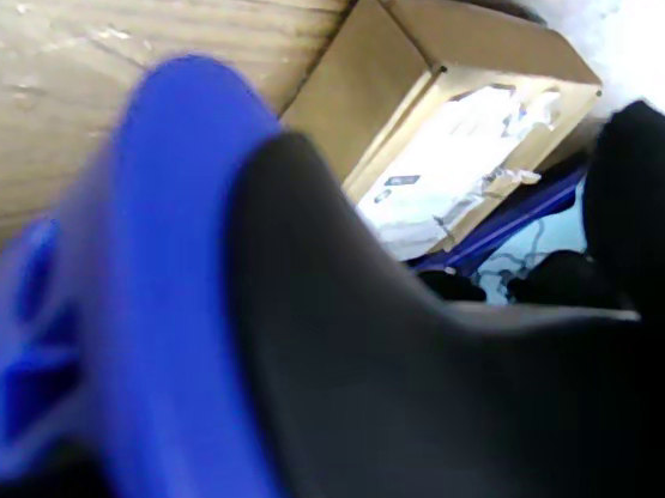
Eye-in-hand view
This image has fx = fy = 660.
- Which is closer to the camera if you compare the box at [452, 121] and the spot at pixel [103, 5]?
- the spot at pixel [103, 5]
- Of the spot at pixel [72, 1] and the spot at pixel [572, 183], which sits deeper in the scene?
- the spot at pixel [572, 183]
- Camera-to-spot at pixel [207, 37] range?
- 15.7 centimeters
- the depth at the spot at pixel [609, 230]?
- 7.7 centimeters
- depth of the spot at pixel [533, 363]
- 6.2 centimeters
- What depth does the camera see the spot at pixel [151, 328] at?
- 5.1 centimeters
